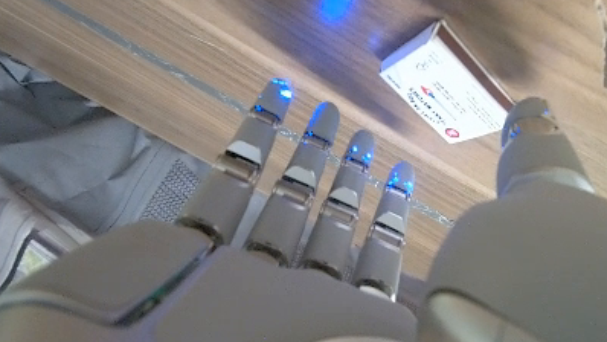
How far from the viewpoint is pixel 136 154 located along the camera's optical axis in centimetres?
54.0

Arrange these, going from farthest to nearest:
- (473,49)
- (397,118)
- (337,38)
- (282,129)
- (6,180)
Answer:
(6,180) → (282,129) → (397,118) → (337,38) → (473,49)

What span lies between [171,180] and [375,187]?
1.141 ft

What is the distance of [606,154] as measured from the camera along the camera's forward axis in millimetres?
141

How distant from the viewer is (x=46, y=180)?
490 mm

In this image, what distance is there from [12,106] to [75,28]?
289 millimetres

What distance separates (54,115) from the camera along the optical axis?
55.9cm

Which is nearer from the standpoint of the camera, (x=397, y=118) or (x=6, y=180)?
(x=397, y=118)

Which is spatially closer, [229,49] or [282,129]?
[229,49]

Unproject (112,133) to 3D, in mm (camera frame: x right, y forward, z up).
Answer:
(-274, 539, 48)

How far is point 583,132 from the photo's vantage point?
0.452ft

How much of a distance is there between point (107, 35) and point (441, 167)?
0.946ft

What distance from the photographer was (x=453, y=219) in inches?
10.98

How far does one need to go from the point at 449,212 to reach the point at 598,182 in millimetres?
122

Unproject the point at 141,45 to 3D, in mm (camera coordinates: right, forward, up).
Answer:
(-125, 291, 90)

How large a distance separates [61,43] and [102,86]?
7.0 cm

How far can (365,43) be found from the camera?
0.537ft

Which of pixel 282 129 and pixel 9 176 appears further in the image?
pixel 9 176

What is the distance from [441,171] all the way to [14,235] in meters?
0.506

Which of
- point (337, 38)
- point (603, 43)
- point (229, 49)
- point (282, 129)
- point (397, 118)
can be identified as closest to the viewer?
point (603, 43)

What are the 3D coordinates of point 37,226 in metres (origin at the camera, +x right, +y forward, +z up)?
(-0.322, 0.460, -0.065)

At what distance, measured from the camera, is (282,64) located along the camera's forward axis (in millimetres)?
214

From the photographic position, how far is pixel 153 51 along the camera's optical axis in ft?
0.951
